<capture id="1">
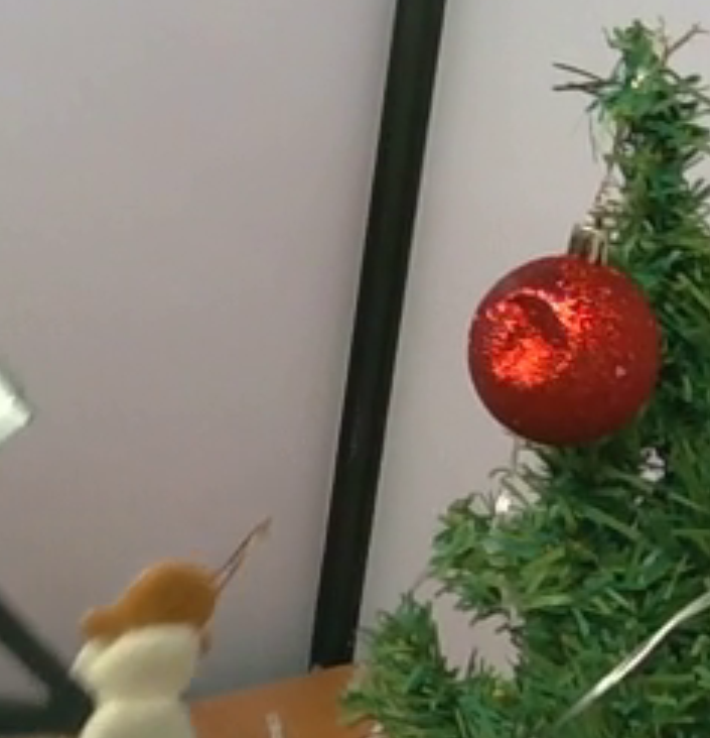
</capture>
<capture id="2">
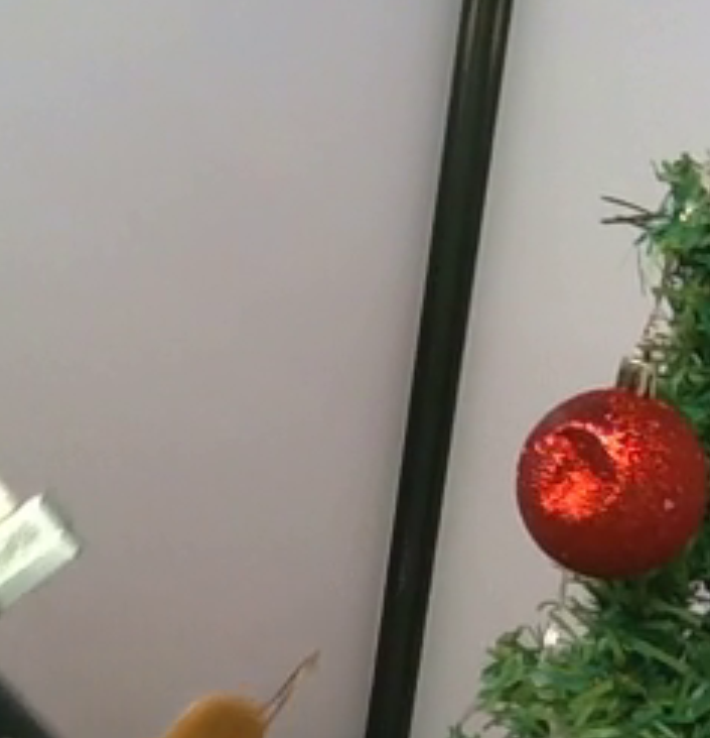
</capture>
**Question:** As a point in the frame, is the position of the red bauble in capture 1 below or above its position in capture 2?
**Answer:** above

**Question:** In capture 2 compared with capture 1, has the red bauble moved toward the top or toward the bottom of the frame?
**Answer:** toward the bottom

